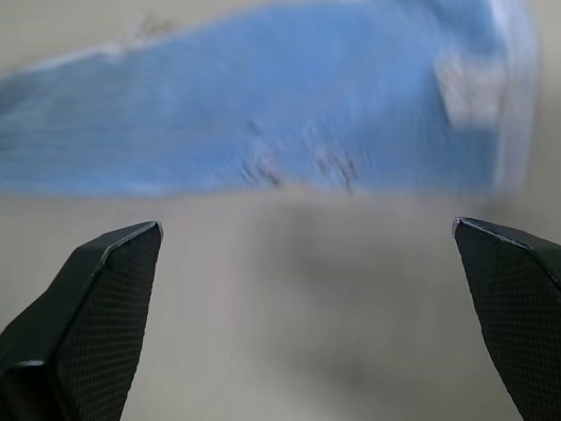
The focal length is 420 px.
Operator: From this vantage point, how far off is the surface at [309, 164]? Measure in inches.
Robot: Looks like 6.5 in.
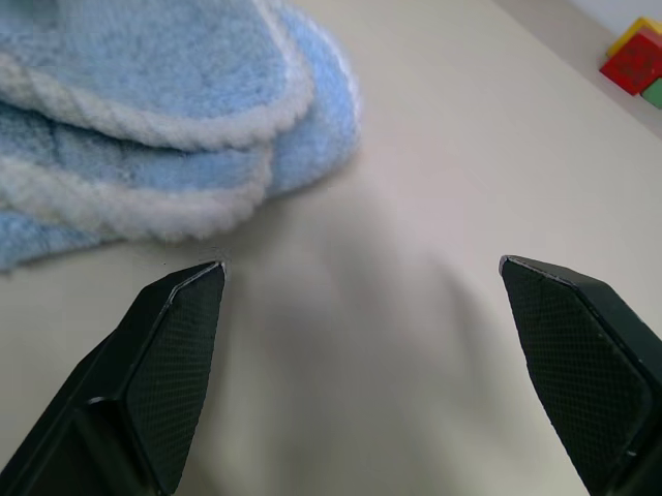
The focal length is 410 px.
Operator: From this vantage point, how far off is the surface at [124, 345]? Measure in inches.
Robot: Looks like 2.5 in.
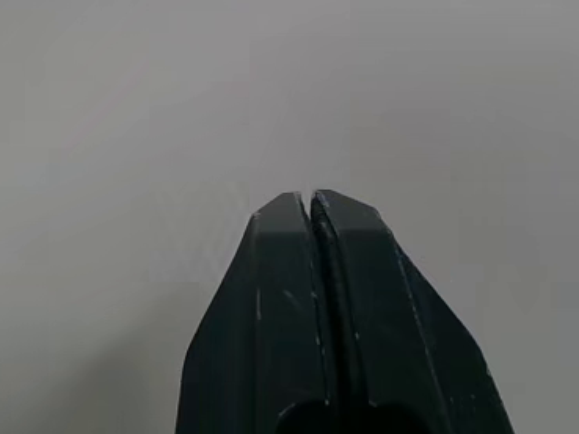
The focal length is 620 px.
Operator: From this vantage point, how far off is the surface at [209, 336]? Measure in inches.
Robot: Looks like 2.6 in.
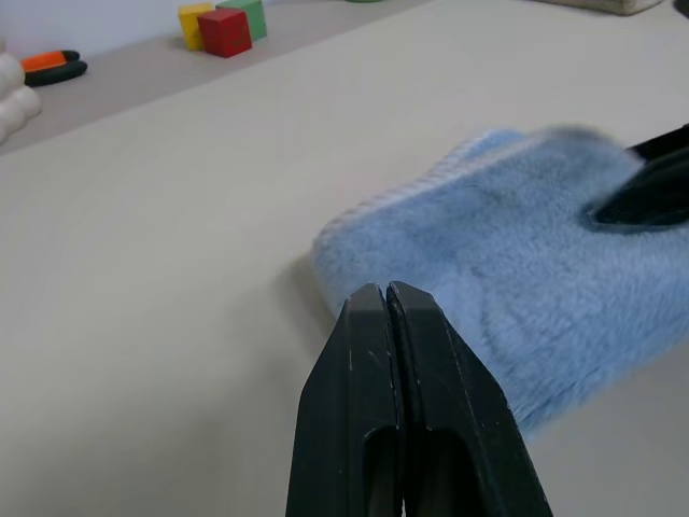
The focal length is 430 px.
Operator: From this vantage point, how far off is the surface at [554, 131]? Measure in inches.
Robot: Looks like 7.8 in.
